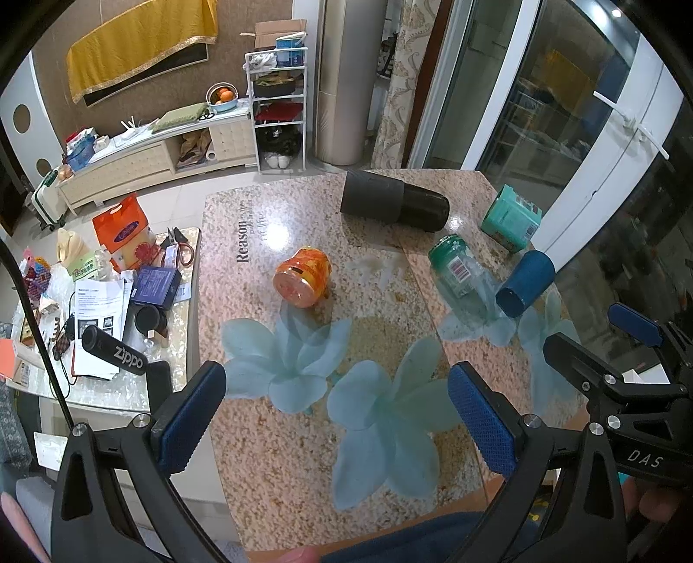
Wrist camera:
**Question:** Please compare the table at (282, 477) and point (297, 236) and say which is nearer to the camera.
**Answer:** table at (282, 477)

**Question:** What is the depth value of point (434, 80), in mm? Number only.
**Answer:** 1109

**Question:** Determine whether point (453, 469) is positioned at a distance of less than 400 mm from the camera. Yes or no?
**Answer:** Yes.

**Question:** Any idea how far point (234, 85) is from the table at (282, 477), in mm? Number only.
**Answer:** 2028

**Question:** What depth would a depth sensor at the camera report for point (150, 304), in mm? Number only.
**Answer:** 600

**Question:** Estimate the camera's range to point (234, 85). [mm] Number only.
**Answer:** 1312

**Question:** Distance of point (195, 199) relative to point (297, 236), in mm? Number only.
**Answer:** 1440

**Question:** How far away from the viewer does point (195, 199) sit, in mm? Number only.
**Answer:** 1465

